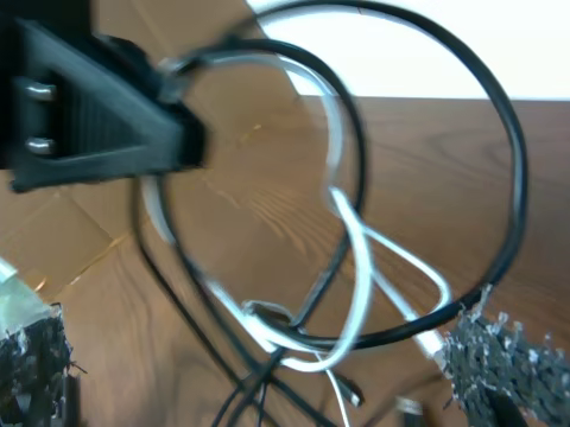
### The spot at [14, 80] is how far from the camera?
13.1 centimeters.

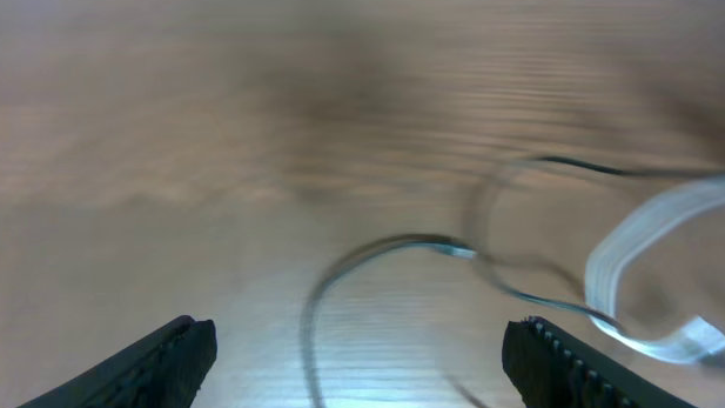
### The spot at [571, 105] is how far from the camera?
35.1 centimeters.

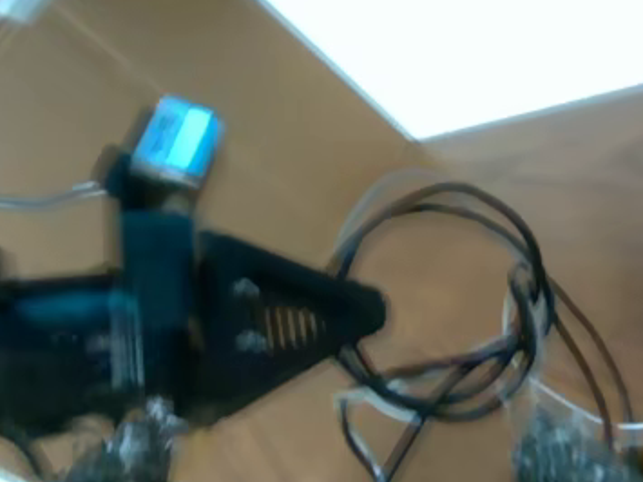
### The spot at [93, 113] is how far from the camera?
87.9 centimeters.

